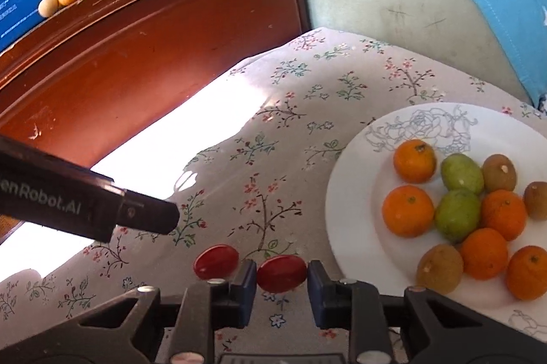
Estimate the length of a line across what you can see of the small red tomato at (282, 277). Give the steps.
True size ≈ 1.7 cm
Edge pixels: (282, 255), (282, 292)
Size in pixels = 292 - 255 = 37 px
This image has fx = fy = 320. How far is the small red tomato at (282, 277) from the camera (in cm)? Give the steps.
Depth = focal length × true size / size in pixels = 320 × 1.7 / 37 = 14.7 cm
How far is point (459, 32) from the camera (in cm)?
25.5
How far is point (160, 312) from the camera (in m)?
0.086
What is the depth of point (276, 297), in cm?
19.0
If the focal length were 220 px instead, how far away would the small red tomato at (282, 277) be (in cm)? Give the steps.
Depth = focal length × true size / size in pixels = 220 × 1.7 / 37 = 10.1 cm
